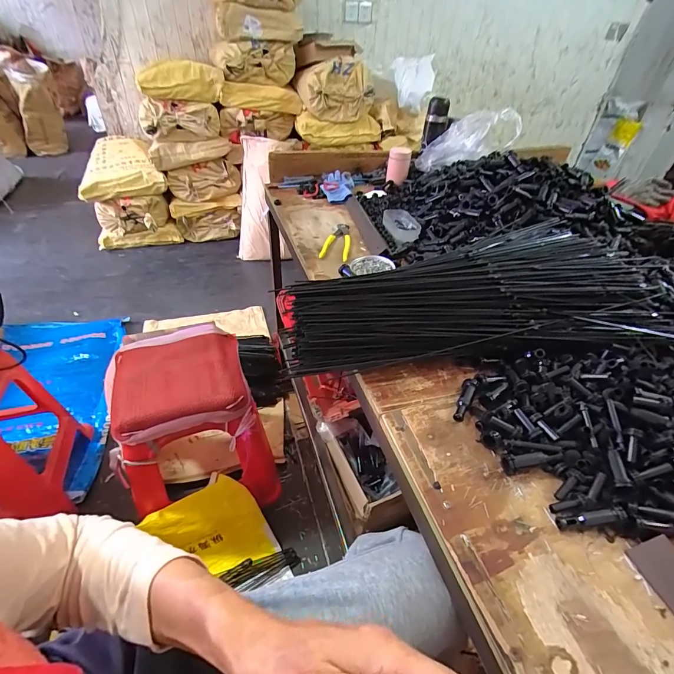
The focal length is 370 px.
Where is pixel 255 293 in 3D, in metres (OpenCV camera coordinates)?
(-0.399, -0.212, 1.793)

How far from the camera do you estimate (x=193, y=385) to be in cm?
83.1

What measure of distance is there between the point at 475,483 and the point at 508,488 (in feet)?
0.121

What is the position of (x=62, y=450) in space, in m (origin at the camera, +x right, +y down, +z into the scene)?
(-0.820, 0.338, 1.094)

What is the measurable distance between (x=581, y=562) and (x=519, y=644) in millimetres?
107

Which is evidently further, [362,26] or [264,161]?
[362,26]

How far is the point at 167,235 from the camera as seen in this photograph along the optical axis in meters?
2.152

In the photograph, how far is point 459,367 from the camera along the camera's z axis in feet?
1.830

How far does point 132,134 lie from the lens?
204.4cm

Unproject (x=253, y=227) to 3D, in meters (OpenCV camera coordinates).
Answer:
(-0.466, -0.610, 2.039)

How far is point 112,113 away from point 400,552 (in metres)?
2.651

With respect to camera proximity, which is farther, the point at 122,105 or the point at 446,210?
the point at 122,105

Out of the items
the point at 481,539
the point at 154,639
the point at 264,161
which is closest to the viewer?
the point at 154,639

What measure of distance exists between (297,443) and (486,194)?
94.9 cm

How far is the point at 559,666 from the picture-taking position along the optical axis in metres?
0.300

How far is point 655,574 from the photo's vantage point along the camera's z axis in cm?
35.0

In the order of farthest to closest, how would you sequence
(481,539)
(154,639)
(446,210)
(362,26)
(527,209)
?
(362,26) → (446,210) → (527,209) → (481,539) → (154,639)

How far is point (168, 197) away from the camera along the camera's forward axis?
208.6cm

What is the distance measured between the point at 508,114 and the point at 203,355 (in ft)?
3.175

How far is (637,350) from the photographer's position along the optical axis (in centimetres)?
51.1

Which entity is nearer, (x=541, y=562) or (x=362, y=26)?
(x=541, y=562)

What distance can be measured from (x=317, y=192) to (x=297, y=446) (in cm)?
82.1

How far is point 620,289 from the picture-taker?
0.549 metres
